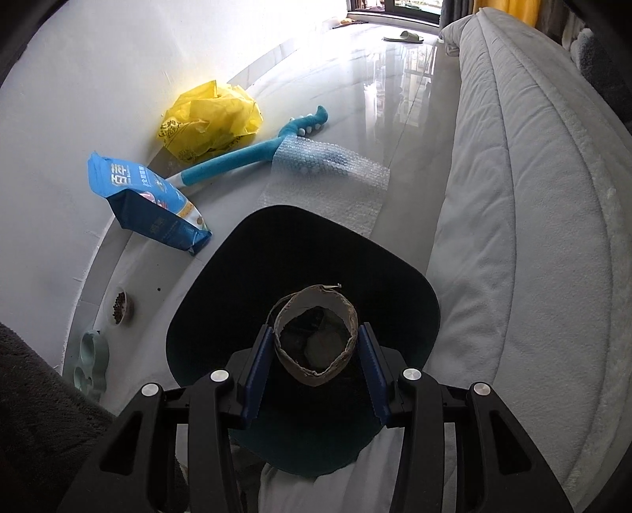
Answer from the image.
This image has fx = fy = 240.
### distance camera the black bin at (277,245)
I'd say 248 mm.

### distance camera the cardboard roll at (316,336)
I'd say 439 mm.

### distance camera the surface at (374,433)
I'd say 161 mm.

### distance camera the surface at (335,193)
I'd say 565 mm.

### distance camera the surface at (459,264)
I'd say 168 mm.

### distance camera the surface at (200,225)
I'd say 561 mm.

